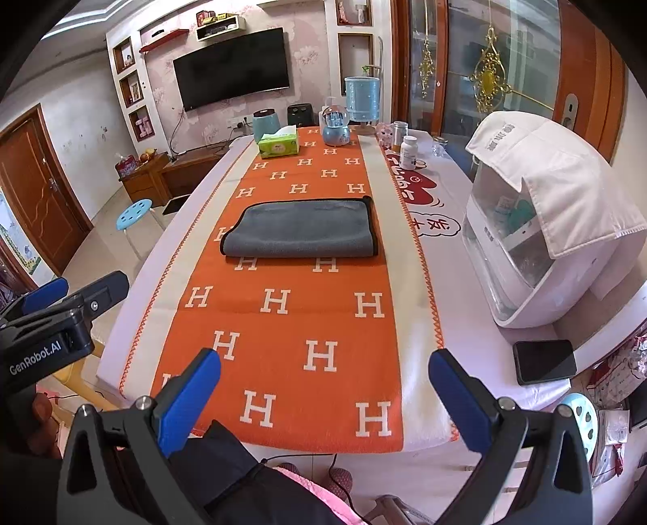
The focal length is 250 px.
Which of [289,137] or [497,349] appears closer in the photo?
[497,349]

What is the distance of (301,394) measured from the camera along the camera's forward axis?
0.297 m

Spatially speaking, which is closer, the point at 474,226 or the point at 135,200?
the point at 474,226

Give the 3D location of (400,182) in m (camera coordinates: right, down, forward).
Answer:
(0.209, -0.261, 0.621)

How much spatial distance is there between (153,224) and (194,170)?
66.9cm

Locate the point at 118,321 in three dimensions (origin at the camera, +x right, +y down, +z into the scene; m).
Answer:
(-0.434, 0.093, 0.379)

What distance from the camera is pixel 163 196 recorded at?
6.911ft

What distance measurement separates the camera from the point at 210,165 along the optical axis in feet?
6.474

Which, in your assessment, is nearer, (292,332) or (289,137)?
(292,332)

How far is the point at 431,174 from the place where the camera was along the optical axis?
65.7cm

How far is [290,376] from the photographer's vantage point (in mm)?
314

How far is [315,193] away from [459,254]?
1.219 ft

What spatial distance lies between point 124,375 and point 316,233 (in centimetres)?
45.7

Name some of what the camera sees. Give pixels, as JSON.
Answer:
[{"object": "white appliance", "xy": [538, 242]}, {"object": "black phone", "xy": [544, 362]}]

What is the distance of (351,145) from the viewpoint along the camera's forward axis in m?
0.807

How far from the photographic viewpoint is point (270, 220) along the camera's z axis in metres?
0.519

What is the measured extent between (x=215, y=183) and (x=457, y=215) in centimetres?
70.9

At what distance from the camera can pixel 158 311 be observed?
1.285 ft
